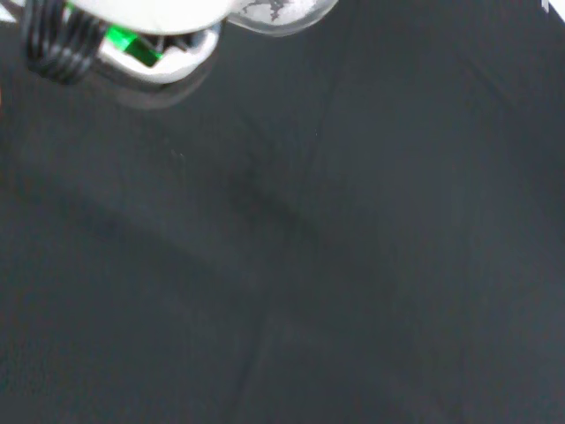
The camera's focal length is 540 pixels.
### In three-dimensional space, how far apart are the spot at pixel column 126, row 283 and the cloth located at column 309, row 266 (centimeters)? Leave out the unit.
14.5

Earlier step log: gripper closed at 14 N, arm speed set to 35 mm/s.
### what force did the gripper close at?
14 N

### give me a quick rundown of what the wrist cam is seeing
Most of the view is a plain, dark surface with faint creases. Along the top edge there are partly cut-off parts, including a white rounded piece, black ribbed coils and a clear rounded piece. The rest of the surface looks empty.

### how much deeper in the frame is the spot at pixel column 549, row 106 than the spot at pixel column 513, row 182
Use centimeters. Leave out the unit.
13.8

### Which is nearer to the camera, would you say: the spot at pixel column 174, row 178 or the cloth located at column 309, row 266?
spot at pixel column 174, row 178

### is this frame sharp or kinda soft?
It's fairly soft and blurry, with little fine detail visible.

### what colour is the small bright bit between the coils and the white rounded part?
It's bright green.

